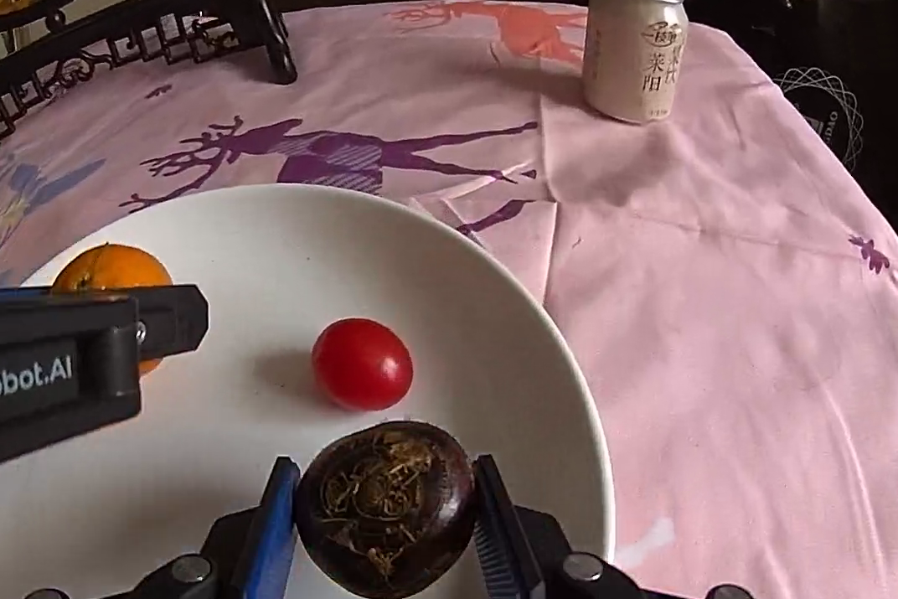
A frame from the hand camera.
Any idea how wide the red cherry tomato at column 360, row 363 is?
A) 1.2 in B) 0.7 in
A
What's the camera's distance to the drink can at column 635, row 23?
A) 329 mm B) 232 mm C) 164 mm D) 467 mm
B
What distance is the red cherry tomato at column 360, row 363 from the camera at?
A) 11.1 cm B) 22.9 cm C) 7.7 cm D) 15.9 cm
D
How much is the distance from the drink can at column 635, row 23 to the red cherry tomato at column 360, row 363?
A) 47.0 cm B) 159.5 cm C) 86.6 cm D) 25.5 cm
D
